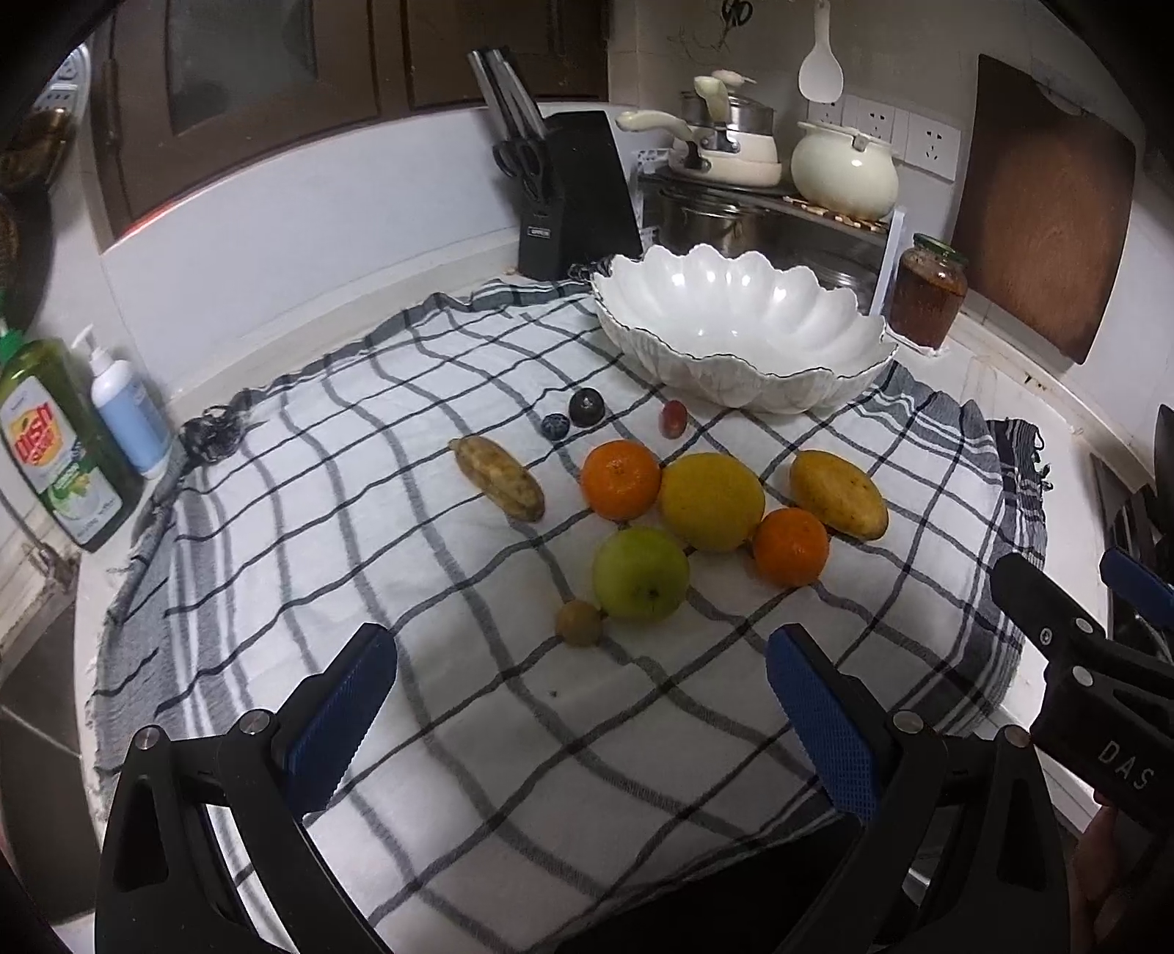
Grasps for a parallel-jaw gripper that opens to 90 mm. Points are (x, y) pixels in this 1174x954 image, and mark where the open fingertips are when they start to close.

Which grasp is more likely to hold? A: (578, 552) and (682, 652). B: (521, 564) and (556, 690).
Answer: A

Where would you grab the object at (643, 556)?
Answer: [[605, 531], [657, 666]]

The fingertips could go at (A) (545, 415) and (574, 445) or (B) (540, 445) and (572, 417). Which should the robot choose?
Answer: A

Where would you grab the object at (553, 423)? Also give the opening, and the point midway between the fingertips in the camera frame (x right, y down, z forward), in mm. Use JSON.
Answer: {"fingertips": [[539, 418], [576, 444]], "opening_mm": 43, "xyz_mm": [-19, -50, 336]}

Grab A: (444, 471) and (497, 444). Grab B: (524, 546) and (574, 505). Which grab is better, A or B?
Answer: A

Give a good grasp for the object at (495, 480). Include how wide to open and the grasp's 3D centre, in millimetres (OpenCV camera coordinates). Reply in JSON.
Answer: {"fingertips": [[467, 501], [527, 465]], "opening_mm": 49, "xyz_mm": [-56, -10, 296]}

